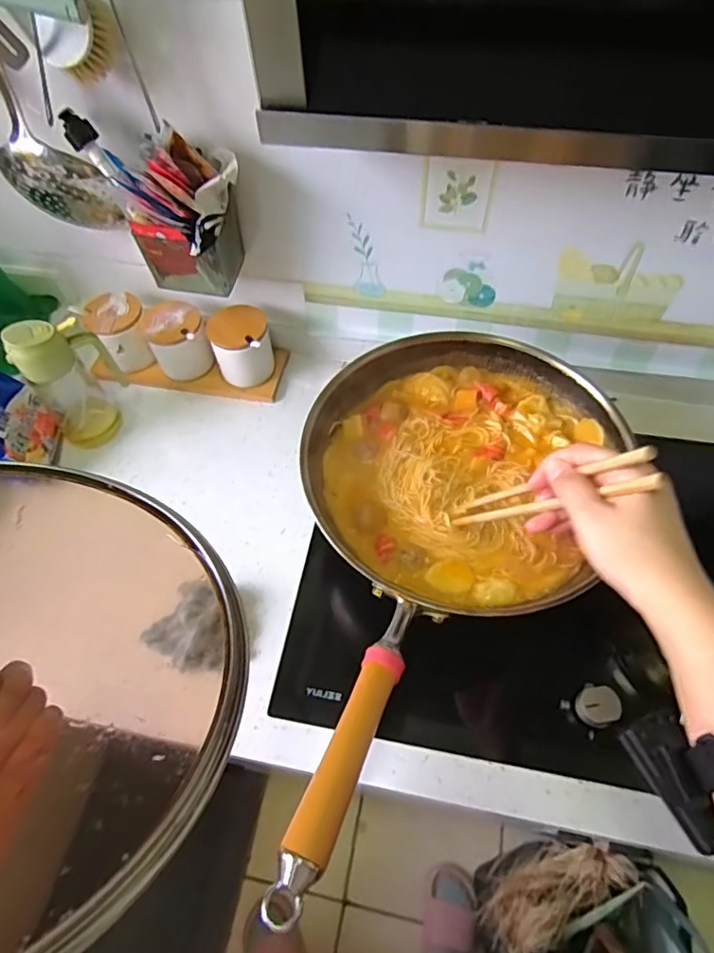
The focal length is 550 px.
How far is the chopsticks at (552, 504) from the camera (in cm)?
43.9
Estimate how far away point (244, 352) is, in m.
0.75
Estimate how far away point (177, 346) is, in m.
0.75
